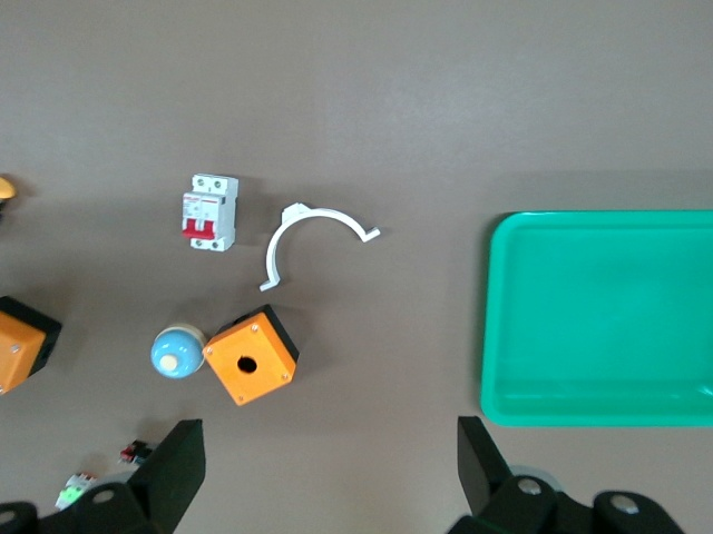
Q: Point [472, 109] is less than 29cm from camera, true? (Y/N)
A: N
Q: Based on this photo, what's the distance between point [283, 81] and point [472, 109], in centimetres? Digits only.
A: 20.4
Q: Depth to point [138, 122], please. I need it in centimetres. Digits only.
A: 46.9
